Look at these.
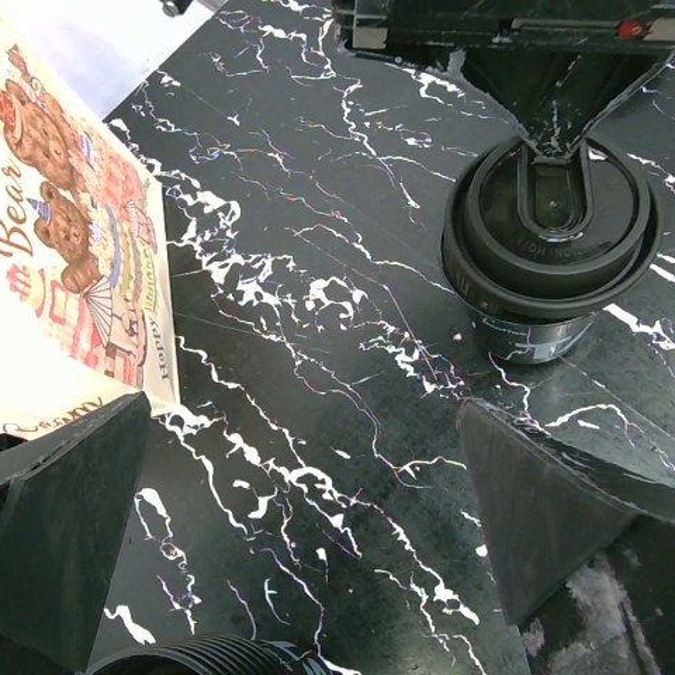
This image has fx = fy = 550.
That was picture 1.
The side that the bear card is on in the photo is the left.
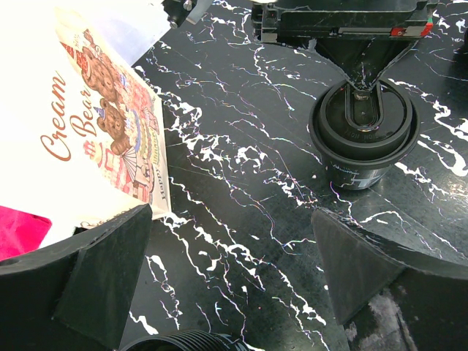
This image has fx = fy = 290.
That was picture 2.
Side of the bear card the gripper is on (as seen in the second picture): right
